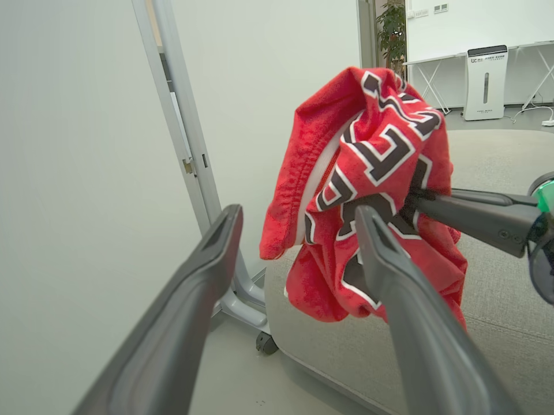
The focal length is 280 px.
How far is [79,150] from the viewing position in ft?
1.641

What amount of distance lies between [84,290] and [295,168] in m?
0.562

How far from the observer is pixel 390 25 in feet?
13.120

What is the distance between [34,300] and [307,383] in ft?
1.770

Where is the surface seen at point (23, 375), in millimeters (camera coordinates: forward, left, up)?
(477, 425, -283)

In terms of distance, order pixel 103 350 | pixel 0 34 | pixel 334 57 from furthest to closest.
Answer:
1. pixel 334 57
2. pixel 103 350
3. pixel 0 34

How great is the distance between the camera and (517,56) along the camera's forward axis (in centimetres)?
233.3

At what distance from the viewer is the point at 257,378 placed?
0.642m

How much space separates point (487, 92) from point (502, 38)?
51.9 centimetres

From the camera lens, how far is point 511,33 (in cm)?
226.0

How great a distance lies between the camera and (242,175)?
0.789m

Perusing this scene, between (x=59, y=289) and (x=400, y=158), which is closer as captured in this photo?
(x=400, y=158)

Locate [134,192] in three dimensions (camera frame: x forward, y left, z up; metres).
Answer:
(0.582, 0.287, 0.031)

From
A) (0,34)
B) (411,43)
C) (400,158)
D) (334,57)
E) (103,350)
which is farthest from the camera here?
(411,43)

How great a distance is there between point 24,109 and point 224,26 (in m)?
0.456

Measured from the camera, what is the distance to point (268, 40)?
785 mm

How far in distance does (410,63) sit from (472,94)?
827mm

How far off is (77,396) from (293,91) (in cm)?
92.4

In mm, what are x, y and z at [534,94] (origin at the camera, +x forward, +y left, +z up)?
(2361, -2345, 1027)

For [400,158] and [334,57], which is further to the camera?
[334,57]

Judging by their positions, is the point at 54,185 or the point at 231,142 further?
the point at 231,142

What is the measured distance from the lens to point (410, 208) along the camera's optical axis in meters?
0.159

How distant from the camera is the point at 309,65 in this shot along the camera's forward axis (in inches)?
37.01
